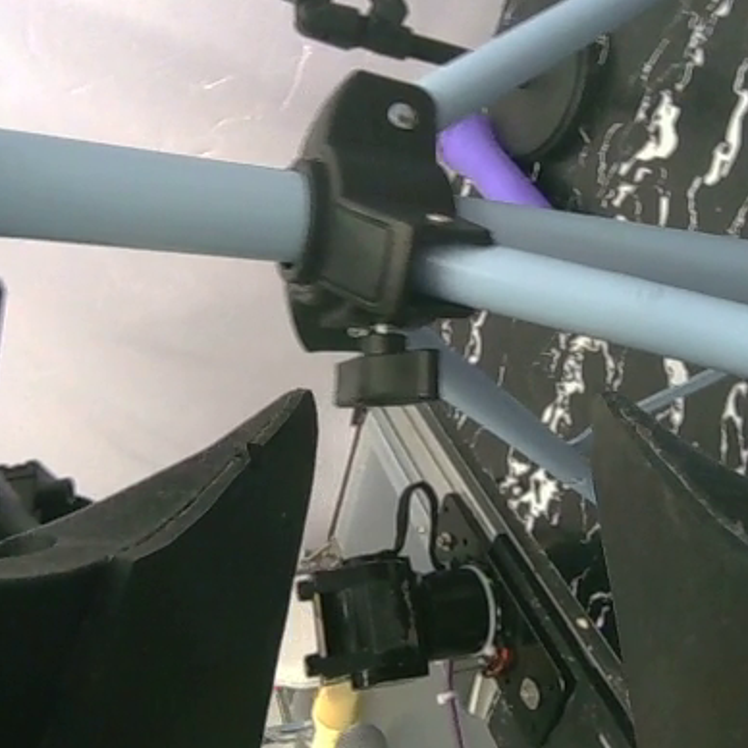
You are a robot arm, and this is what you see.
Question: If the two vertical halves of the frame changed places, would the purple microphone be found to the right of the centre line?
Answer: no

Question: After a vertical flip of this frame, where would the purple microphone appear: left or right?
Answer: right

